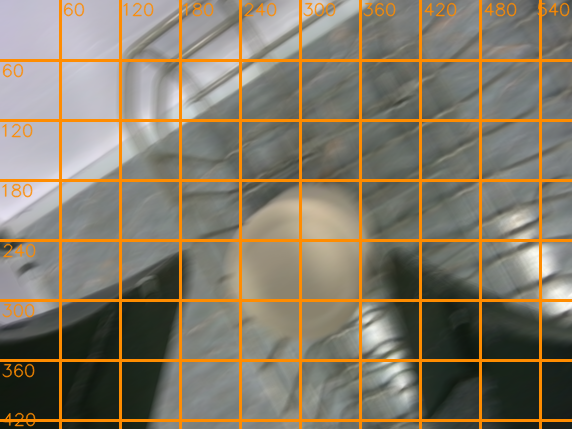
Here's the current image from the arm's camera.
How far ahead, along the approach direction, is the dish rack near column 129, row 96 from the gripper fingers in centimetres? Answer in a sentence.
The axial distance from the jaws to the dish rack near column 129, row 96 is 11.0 centimetres.
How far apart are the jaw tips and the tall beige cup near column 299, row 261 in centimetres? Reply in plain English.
Straight-line range from the fingertips to the tall beige cup near column 299, row 261: 0.6 centimetres.
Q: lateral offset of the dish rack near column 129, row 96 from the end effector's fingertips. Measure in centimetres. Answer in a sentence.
For the fingers to line up with the dish rack near column 129, row 96, the hand should shift 9.7 centimetres left.
